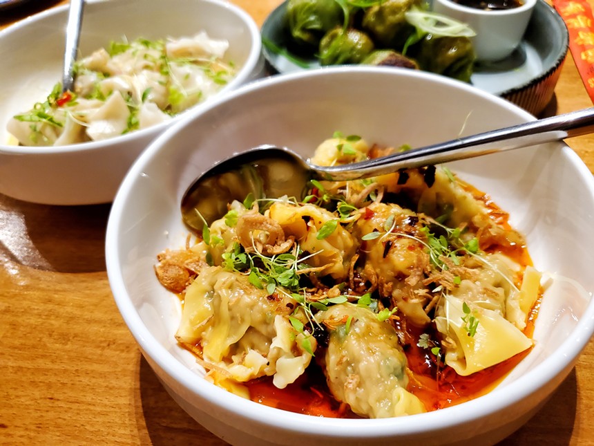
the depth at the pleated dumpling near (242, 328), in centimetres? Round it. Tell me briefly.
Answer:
It's about 25cm away.
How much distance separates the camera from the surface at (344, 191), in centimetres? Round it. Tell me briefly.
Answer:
Estimated at 29cm.
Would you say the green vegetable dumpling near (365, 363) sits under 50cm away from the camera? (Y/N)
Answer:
Y.
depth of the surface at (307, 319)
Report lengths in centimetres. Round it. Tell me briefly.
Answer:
I'd say 24cm.
